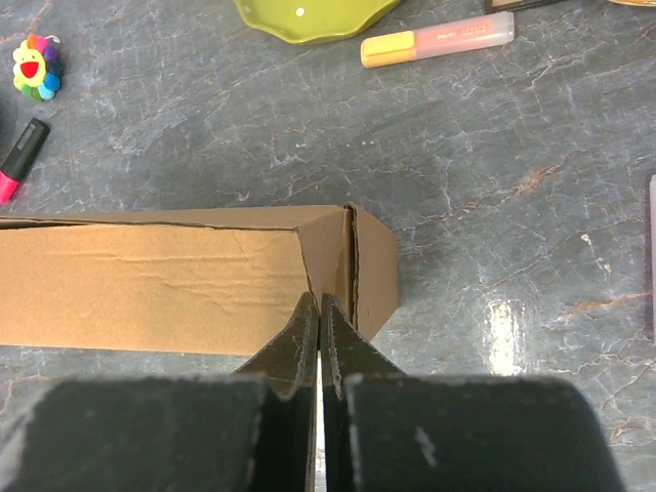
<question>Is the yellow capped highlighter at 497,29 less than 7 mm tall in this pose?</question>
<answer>no</answer>
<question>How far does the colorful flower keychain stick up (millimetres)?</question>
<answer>19</answer>
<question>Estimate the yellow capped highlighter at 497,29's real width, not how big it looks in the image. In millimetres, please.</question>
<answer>22</answer>
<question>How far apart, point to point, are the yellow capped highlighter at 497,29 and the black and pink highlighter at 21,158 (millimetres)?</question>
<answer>508</answer>
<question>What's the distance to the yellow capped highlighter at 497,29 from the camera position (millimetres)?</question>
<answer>299</answer>
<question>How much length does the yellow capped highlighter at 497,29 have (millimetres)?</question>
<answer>117</answer>
